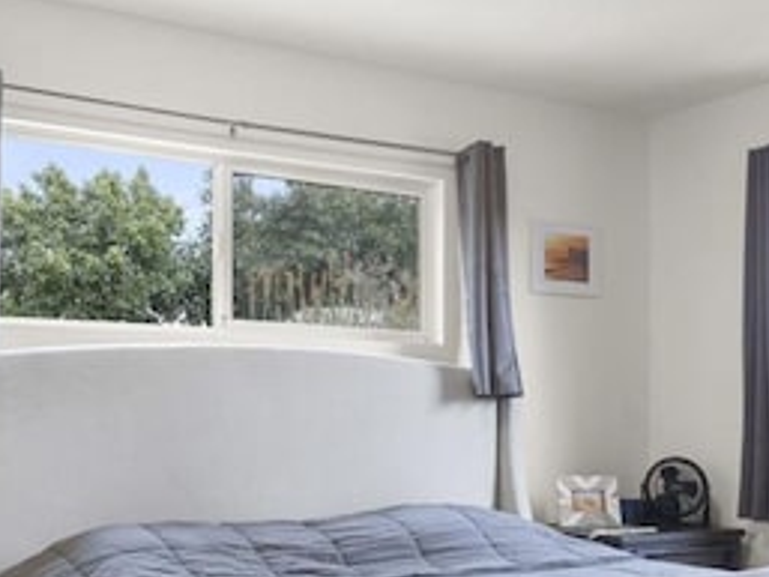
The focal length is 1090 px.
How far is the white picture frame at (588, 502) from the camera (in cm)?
416.8
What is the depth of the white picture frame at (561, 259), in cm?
444.9
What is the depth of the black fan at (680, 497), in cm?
435.9
